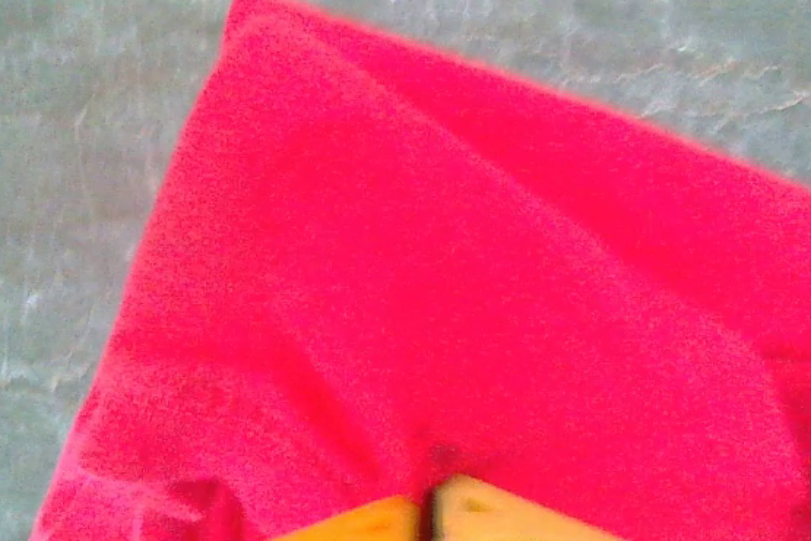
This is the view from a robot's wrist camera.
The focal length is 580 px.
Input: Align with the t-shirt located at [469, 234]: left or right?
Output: right
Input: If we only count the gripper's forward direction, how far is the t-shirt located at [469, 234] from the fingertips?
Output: 63 millimeters
